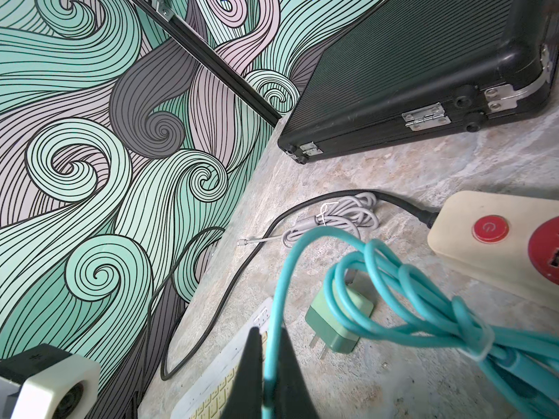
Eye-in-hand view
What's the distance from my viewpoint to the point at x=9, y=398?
Around 0.115 meters.
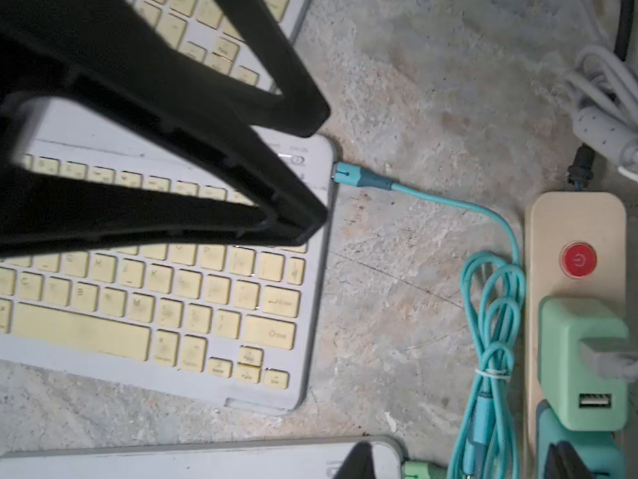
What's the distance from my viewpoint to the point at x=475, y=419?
Around 0.203 meters.
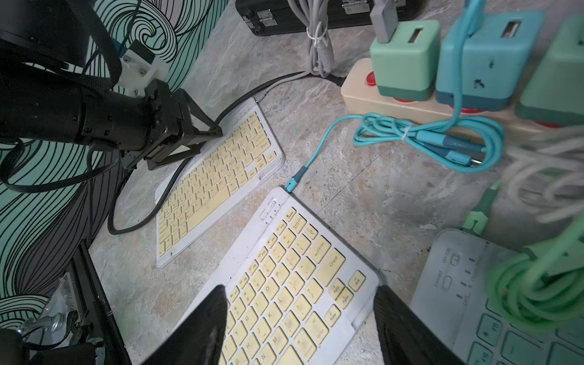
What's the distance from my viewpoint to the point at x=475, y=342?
Around 0.127 meters.
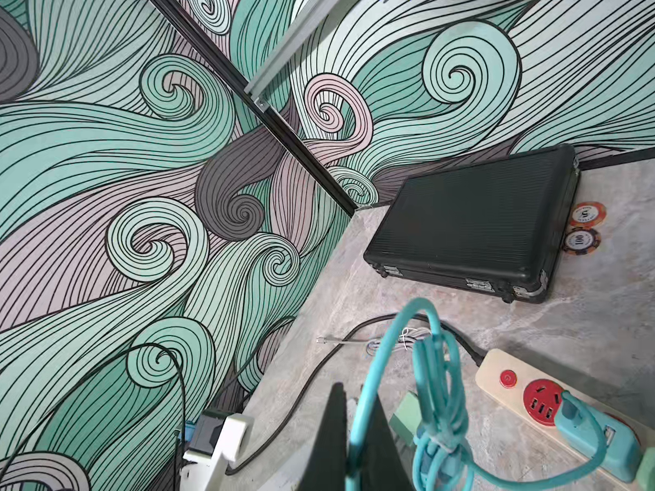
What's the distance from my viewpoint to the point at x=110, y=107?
Around 0.548 meters.
